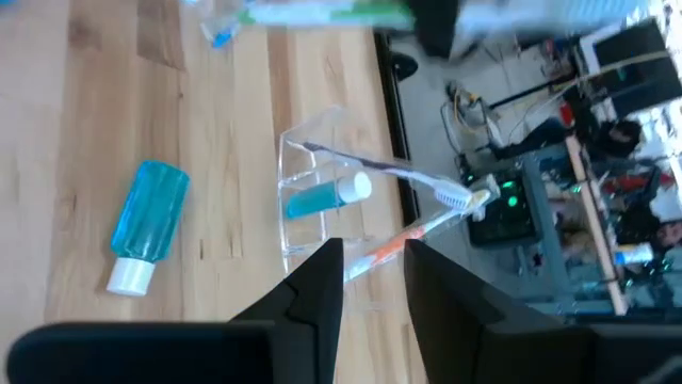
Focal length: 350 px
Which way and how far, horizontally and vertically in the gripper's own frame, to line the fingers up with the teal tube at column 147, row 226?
Left 5.5 in; down 1.8 in.
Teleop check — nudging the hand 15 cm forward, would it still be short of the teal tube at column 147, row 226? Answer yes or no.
No.
